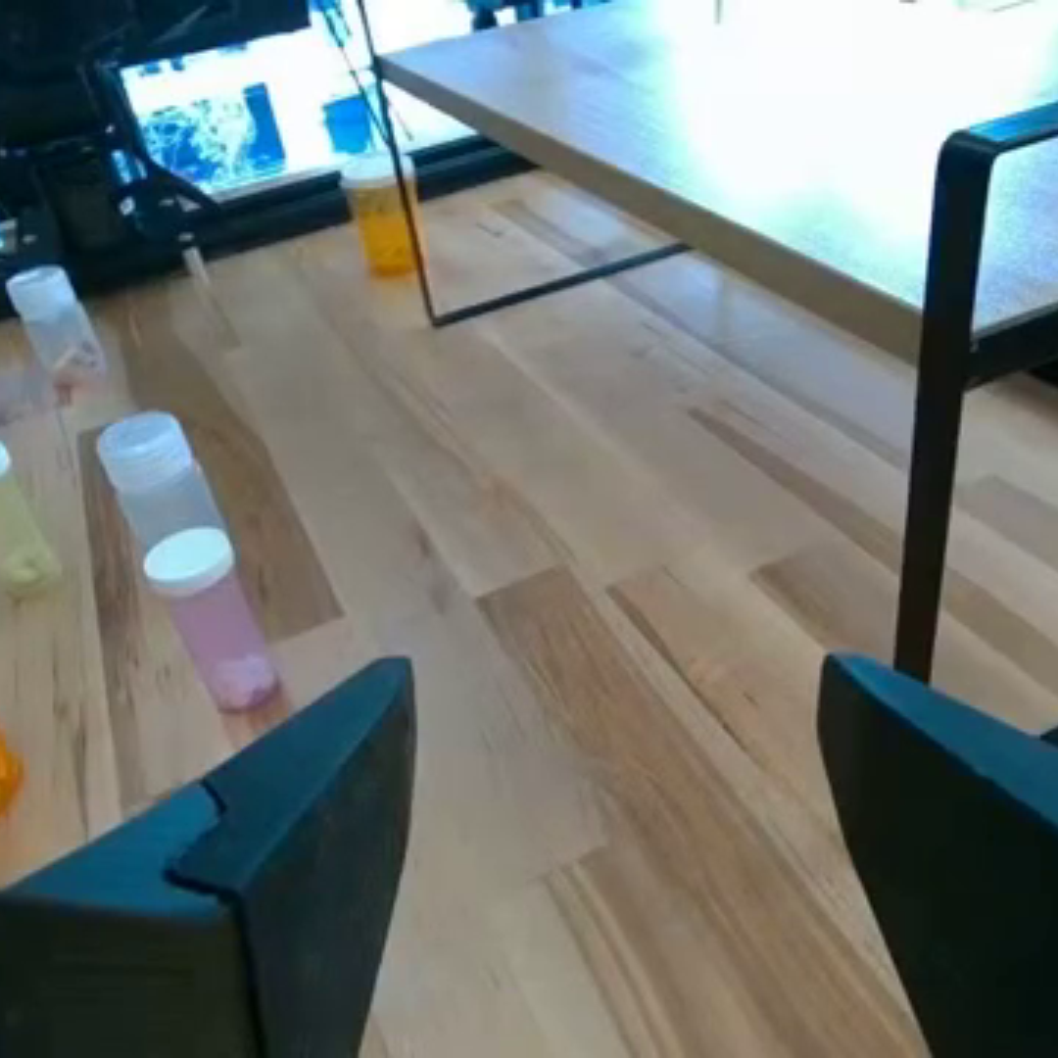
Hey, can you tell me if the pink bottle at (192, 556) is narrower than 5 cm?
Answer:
Yes
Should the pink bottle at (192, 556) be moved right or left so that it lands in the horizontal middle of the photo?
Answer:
right
